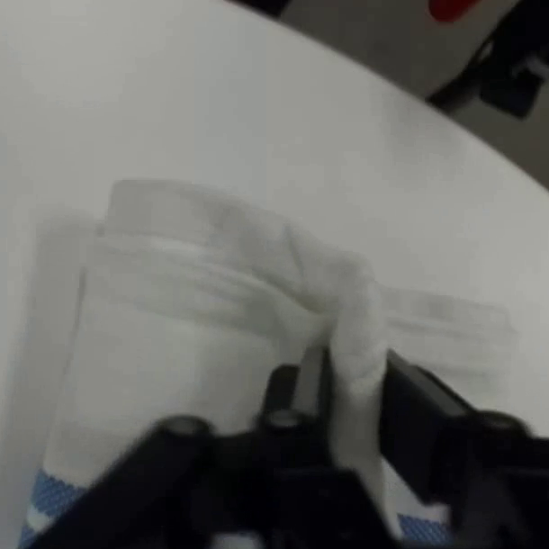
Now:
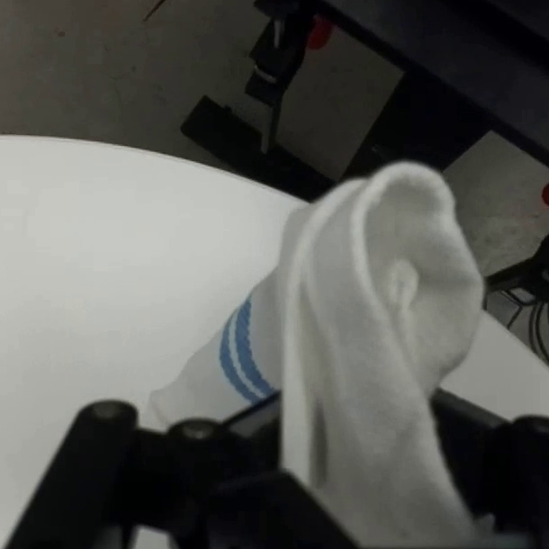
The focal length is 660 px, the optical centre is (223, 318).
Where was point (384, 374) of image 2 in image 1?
moved
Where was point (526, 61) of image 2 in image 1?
out of view
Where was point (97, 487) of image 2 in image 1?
on the gripper
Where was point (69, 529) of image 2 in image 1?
on the gripper
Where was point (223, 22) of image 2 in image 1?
out of view
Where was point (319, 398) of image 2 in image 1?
moved
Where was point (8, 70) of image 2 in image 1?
out of view
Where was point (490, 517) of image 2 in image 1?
on the gripper
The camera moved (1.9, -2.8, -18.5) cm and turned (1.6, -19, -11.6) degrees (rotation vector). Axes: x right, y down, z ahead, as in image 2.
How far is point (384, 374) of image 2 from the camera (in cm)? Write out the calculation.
Same point in image 1: it moved, so can't triangulate
Depth by eye ≈ 12.3 cm
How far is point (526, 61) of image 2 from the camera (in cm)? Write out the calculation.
Same point in image 1: out of view, so can't triangulate
Depth by eye ≈ 33.2 cm
